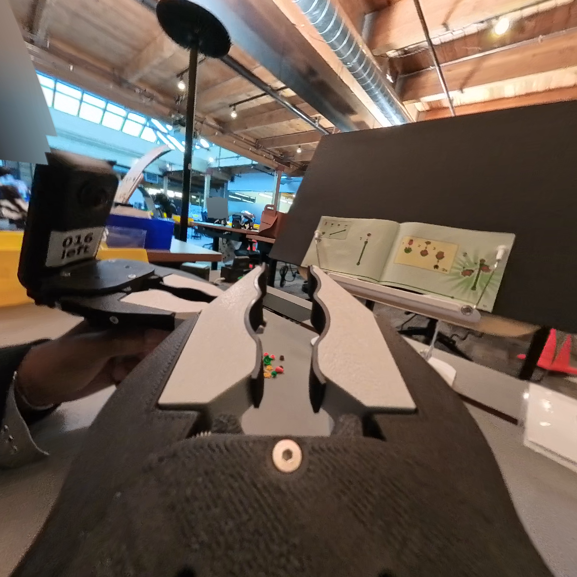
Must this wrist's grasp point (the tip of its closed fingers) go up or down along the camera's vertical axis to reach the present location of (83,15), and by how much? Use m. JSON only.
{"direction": "up", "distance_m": 3.995}

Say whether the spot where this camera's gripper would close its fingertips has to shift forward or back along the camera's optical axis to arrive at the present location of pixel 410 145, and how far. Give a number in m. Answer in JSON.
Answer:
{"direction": "forward", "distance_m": 0.240}

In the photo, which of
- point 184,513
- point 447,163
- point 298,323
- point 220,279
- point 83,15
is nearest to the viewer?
point 184,513

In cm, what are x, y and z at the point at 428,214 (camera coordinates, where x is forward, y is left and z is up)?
(34.9, -20.2, 10.6)

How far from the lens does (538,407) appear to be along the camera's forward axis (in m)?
0.36

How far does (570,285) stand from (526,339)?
3.67 metres

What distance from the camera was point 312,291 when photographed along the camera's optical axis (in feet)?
0.42

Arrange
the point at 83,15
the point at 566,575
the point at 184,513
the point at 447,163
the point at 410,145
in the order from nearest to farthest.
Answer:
the point at 184,513, the point at 566,575, the point at 447,163, the point at 410,145, the point at 83,15

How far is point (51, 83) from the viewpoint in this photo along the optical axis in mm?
4534

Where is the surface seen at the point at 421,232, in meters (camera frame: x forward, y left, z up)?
(0.345, -0.189, 0.080)

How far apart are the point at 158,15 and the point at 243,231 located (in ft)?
5.15

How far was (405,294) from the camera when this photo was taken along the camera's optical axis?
318mm

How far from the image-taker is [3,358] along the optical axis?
17.9 centimetres

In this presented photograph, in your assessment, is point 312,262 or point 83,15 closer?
point 312,262

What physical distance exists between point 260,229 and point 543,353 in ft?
9.28

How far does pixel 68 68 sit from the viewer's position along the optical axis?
14.078 feet

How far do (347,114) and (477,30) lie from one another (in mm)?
1618

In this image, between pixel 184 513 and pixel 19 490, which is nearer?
pixel 184 513

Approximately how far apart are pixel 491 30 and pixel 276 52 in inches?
101.68

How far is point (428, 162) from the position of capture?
37.0 centimetres

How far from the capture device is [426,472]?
0.156 ft

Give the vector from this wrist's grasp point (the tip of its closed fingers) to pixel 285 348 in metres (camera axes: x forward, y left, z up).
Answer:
(0.271, 0.006, -0.119)

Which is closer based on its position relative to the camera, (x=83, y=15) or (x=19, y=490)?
(x=19, y=490)

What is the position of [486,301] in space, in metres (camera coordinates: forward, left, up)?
(0.287, -0.236, -0.016)

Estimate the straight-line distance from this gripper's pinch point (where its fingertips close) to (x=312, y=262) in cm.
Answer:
27.1

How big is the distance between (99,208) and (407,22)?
4.00 meters

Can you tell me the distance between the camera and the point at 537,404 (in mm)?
366
